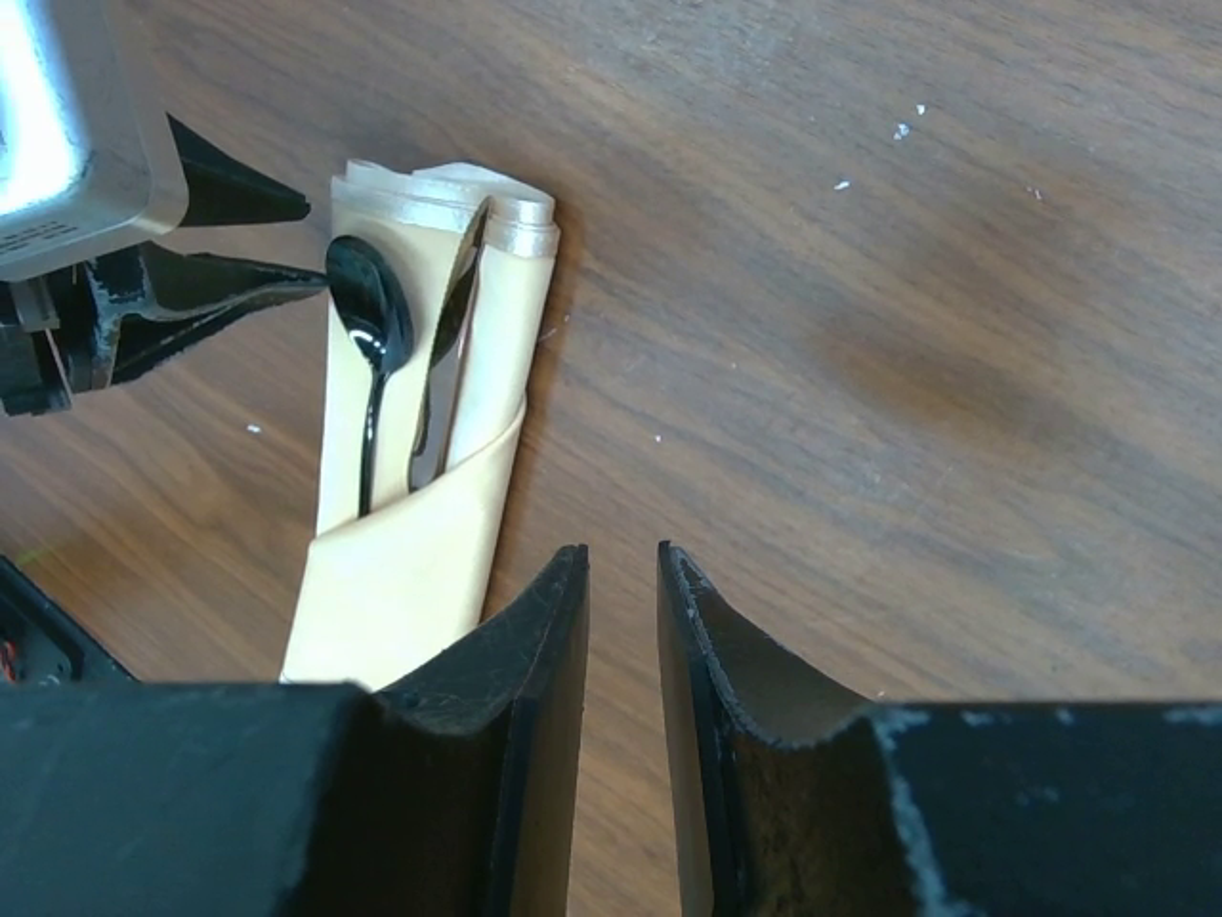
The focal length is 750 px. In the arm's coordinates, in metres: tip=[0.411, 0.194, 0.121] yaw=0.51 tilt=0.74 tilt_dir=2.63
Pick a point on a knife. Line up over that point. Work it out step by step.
Knife: at (443, 383)
Going straight down, the gripper lands at: (765, 448)
Offset right in the image ≈ -0.122 m
Offset up in the image ≈ 0.013 m
Image right, in the arm's axes = (cos(yaw), sin(yaw)) = (cos(0.51), sin(0.51)) = (0.873, 0.488)
Image up, in the arm's axes = (-sin(yaw), cos(yaw)) = (-0.488, 0.873)
Move = offset right × image right + offset up × image up = -0.122 × (0.873, 0.488) + 0.013 × (-0.488, 0.873) = (-0.113, -0.048) m
New position = tip + move = (0.411, 0.194) + (-0.113, -0.048) = (0.298, 0.146) m
Distance to move = √((-0.113)² + (-0.048)²) = 0.123 m
Lined up before moving (within 0.02 m)? 0.123 ≥ 0.02, so no
